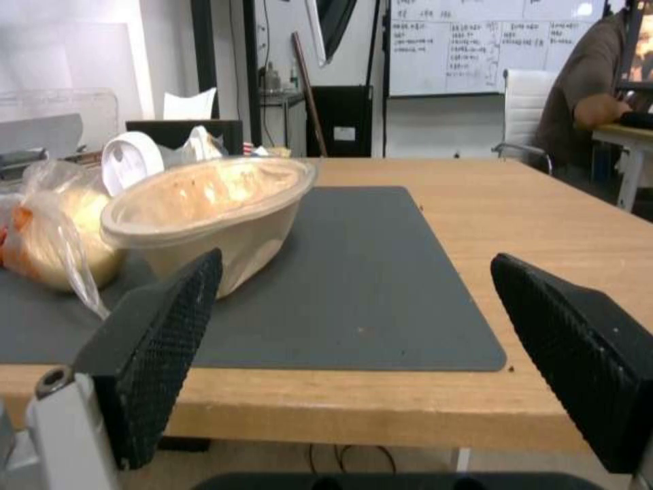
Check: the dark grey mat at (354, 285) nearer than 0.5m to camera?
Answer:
yes
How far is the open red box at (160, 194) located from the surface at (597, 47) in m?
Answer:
There isn't an open red box in this view.
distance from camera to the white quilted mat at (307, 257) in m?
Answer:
I can't tell, because I don't see any white quilted mat.
